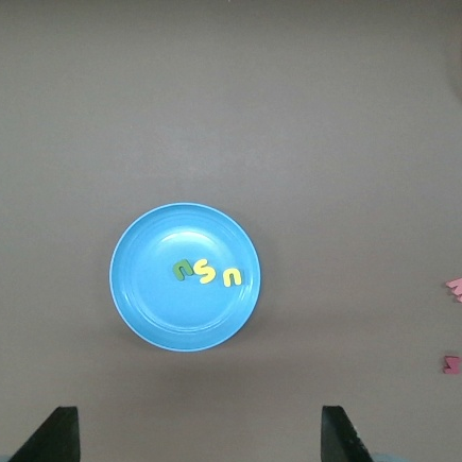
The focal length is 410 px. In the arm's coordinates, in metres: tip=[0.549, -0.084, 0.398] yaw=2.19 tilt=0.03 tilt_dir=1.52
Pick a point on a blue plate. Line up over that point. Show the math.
Blue plate: at (185, 275)
Spot straight below the gripper: (214, 275)
Error right in the image ≈ -0.038 m
Error up in the image ≈ 0.001 m
Image right, in the arm's axes = (cos(yaw), sin(yaw)) = (cos(2.19), sin(2.19)) = (-0.580, 0.814)
Image up, in the arm's axes = (-sin(yaw), cos(yaw)) = (-0.814, -0.580)
Move = error right * image right + error up * image up = -0.038 * (-0.580, 0.814) + 0.001 * (-0.814, -0.580) = (0.021, -0.032) m
Target = tip + move = (0.549, -0.084) + (0.021, -0.032) = (0.570, -0.116) m
Length of the move = sqrt(0.021^2 + (-0.032)^2) = 0.038 m
Lined up before moving (within 0.02 m)? 0.038 >= 0.02, so no
